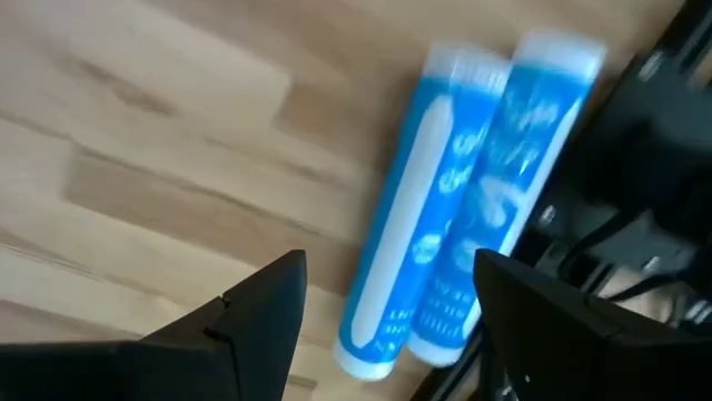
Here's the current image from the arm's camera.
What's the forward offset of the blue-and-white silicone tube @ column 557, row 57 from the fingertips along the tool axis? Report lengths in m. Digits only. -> 0.107
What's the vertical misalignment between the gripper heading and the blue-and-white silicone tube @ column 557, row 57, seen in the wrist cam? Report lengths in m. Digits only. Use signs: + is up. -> 0.060
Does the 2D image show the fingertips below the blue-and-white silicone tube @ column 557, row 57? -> yes
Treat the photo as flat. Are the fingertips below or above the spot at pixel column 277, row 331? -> above
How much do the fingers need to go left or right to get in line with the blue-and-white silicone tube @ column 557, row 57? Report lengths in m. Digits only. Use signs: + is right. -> 0.093
